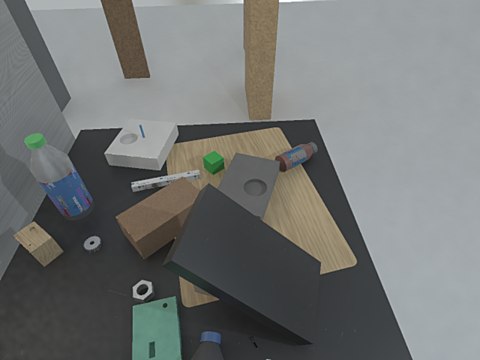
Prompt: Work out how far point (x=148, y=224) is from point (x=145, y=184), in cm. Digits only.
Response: 16

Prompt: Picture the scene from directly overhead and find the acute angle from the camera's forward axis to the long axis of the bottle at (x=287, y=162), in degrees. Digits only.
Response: 57

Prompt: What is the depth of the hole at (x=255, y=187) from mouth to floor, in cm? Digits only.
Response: 1

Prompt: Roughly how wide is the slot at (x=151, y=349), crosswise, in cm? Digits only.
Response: 1

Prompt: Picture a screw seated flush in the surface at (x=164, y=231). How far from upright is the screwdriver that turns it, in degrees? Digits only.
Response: 90

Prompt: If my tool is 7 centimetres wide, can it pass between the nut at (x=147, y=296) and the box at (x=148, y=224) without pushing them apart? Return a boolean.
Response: False

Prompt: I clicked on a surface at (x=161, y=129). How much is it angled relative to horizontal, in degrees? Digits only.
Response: 0

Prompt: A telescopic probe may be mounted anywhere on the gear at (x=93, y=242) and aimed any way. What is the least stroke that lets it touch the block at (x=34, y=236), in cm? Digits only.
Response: 4

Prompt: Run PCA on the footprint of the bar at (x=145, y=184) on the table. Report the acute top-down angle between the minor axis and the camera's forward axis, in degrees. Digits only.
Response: 15

